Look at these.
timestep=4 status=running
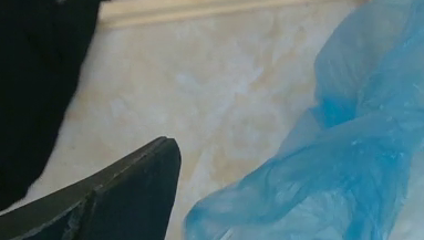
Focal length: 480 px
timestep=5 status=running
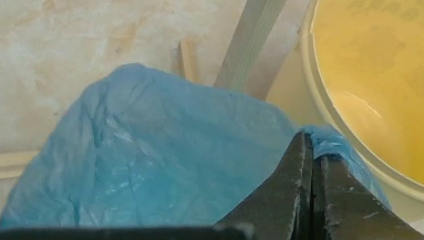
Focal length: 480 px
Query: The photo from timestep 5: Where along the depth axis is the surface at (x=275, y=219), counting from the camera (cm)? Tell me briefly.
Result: 8.3 cm.
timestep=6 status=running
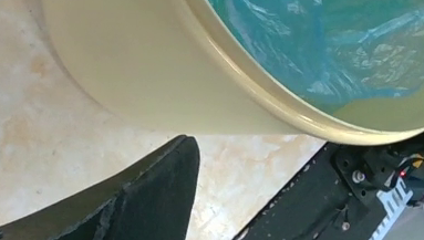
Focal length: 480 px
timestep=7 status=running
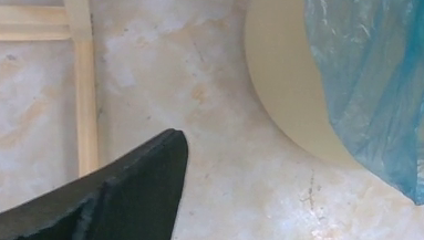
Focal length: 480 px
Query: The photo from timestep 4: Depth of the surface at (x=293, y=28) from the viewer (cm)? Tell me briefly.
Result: It's about 44.5 cm away.
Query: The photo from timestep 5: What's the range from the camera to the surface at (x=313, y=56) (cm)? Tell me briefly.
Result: About 34.2 cm from the camera.
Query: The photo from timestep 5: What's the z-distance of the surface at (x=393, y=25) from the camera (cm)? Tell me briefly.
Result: It's 50.3 cm away.
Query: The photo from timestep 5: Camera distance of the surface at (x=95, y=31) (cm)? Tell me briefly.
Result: 60.0 cm, roughly.
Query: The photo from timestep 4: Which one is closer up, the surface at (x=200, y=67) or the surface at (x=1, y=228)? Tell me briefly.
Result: The nearer one is the surface at (x=1, y=228).
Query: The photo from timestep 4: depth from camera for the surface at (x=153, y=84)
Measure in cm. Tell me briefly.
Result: 46.9 cm.
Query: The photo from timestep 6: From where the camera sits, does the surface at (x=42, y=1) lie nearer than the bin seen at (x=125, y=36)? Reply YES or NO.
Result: NO
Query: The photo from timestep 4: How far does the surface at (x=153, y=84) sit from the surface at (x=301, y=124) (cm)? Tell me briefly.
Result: approx 14.4 cm
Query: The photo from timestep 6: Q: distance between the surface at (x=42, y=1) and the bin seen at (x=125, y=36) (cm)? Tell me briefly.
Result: Best guess: 16.3 cm.
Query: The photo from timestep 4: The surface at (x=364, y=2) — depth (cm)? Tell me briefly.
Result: It's 43.1 cm away.
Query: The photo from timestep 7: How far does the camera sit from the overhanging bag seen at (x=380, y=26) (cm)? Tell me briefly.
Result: I'd say 15.4 cm.
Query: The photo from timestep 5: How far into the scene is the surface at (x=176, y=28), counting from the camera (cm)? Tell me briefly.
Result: The depth is 62.0 cm.
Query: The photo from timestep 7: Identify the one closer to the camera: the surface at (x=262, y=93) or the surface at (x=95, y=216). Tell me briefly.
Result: the surface at (x=95, y=216)
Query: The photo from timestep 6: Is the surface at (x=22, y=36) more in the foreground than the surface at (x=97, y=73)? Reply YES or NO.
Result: NO
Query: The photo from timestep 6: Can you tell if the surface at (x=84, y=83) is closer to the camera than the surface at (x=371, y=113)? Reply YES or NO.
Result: NO
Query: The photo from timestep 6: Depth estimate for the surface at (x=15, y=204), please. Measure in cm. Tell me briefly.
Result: I'd estimate 36.5 cm.
